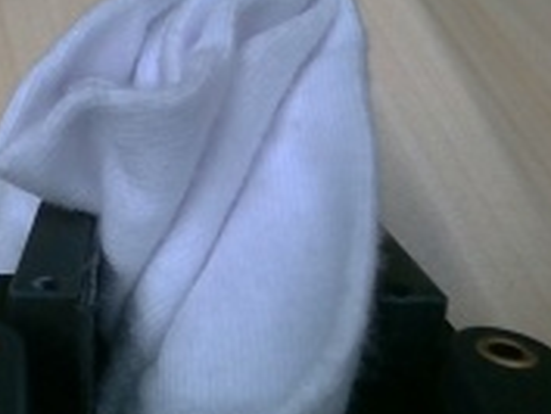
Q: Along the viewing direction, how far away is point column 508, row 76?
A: 16.9 cm.
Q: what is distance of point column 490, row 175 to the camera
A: 15.9 cm.
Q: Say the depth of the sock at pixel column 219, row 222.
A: 8.6 cm.
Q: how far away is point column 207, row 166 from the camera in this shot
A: 8.6 cm.
